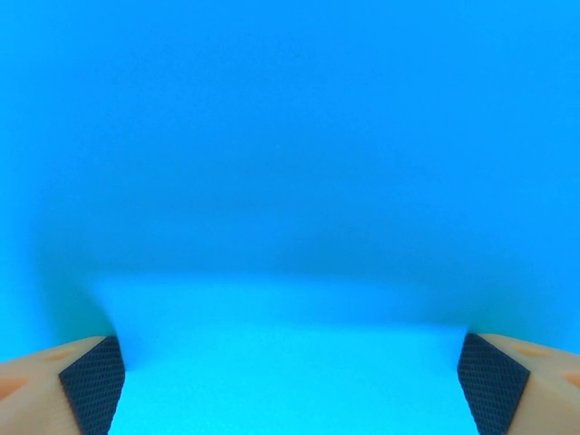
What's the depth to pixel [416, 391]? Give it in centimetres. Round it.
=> Its depth is about 9 centimetres.
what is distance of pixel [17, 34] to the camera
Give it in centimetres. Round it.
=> That's 6 centimetres.
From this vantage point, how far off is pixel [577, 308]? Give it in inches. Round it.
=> I'd estimate 3 inches.
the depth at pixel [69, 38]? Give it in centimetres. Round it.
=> 6 centimetres from the camera.
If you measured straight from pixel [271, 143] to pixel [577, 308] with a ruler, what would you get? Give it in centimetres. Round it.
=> I get 8 centimetres.
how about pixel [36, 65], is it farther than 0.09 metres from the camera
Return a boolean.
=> False
